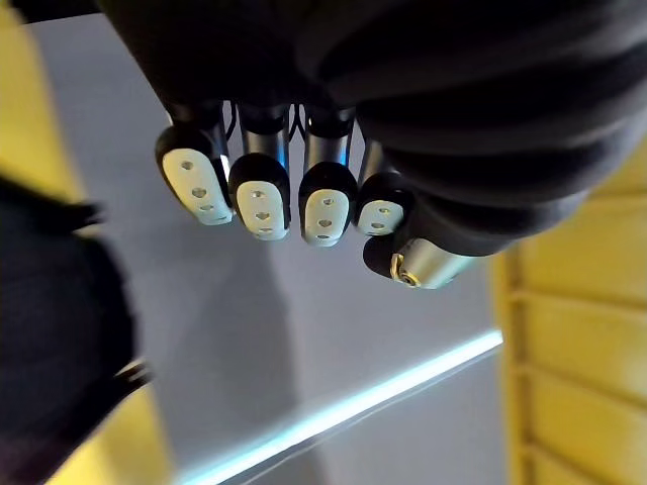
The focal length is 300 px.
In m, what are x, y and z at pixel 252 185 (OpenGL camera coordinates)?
(-0.025, 0.021, -0.097)

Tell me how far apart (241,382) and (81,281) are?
2.246ft

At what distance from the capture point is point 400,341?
0.856m

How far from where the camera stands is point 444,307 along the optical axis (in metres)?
0.885

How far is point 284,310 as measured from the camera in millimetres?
749

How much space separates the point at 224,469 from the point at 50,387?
82.0 cm

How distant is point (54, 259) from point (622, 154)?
0.606ft

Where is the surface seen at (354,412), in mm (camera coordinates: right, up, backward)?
(64, -442, -842)

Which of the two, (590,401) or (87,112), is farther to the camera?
(87,112)

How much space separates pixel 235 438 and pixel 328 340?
32.3 cm

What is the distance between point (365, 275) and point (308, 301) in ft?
0.536

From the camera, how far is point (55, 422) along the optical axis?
0.107 m

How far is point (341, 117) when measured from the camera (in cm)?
10.8

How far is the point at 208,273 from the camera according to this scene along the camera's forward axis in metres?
0.687

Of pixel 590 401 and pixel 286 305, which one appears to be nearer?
pixel 590 401

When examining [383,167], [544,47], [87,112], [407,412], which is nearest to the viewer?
[544,47]

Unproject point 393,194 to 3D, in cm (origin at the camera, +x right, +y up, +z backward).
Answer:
(1.9, 1.7, -9.1)

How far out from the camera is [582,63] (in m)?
0.041

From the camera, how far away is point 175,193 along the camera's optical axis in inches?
3.88

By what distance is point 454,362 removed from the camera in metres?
0.918

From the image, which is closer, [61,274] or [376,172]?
[376,172]

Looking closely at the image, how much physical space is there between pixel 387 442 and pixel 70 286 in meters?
0.953

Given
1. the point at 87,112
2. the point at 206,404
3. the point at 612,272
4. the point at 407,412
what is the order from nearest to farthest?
the point at 612,272, the point at 87,112, the point at 206,404, the point at 407,412
